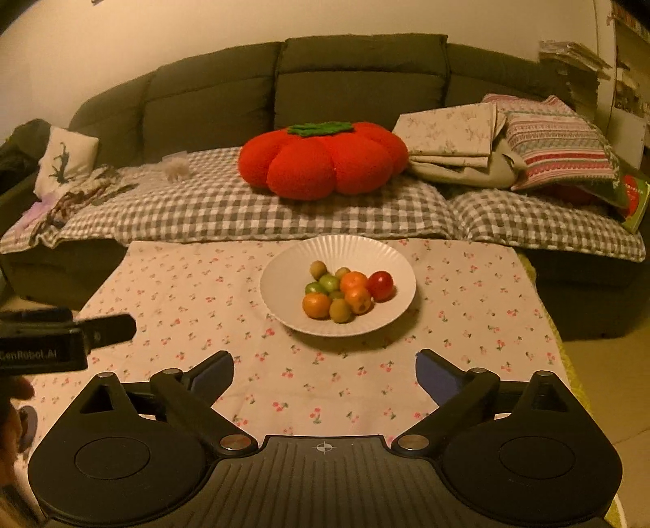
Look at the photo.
Input: Using depth, how far is pixel (440, 120) from pixel (286, 122), in centimeters? Tell me briefly.
Output: Around 52.8 cm, point to point.
Input: Give me the range from the camera to pixel (440, 120). Answer in centimeters. Tell me briefly.
Output: The depth is 68.1 cm.
Input: From where this photo was taken, how far away is pixel (86, 187), in centimeters? Tell me briefly.
Output: 79.9 cm from the camera.
Input: distance camera pixel (335, 383)
Answer in centimeters. Tell me briefly.
Output: About 32.5 cm.
Input: Give the depth of pixel (115, 305) relative to the camera. Answer in centimeters. Tell me briefly.
Output: Pixel (115, 305) sits about 44.2 cm away.
Input: Which one's nearer, pixel (286, 122) or pixel (282, 344)? Tell me briefly.
Output: I'd say pixel (282, 344).
Input: Judging from the image, how far is pixel (282, 344) from pixel (86, 187), in centimeters? Tell me briefly.
Output: It comes to 100.0 cm.
Input: What's the distance to pixel (236, 256) from the camera position, in centimeters? Tell me briefly.
Output: Looks like 53.3 cm.
